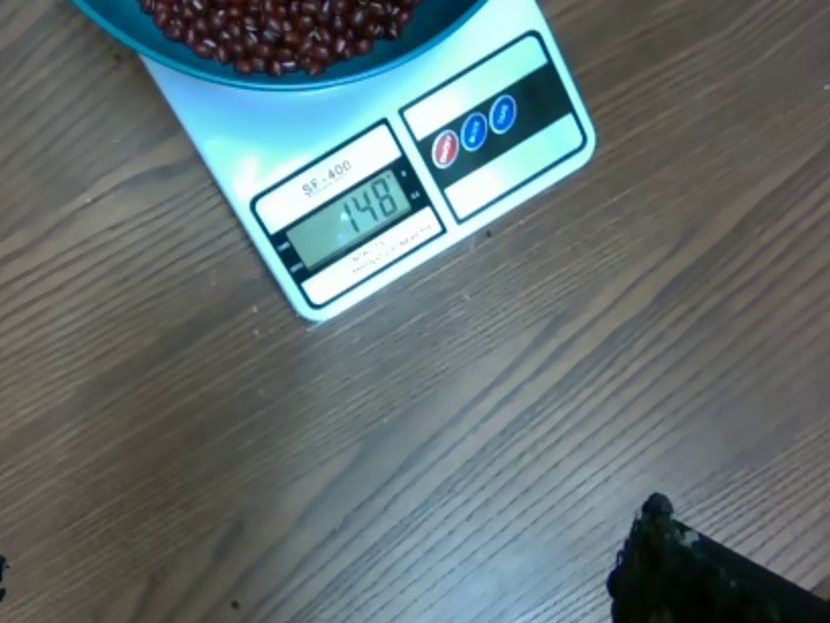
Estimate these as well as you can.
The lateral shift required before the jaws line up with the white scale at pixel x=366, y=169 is 2 cm right.
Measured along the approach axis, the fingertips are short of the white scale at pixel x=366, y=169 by 21 cm.
